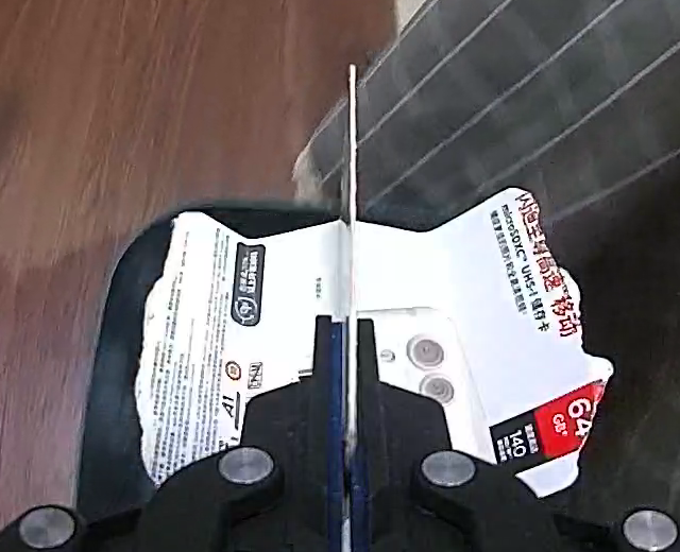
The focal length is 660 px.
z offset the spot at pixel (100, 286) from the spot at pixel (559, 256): 27.3 centimetres
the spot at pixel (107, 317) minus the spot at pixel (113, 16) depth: -41.1 centimetres
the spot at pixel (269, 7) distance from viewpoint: 71.8 centimetres
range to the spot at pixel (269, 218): 31.2 centimetres
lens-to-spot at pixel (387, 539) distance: 7.6 centimetres
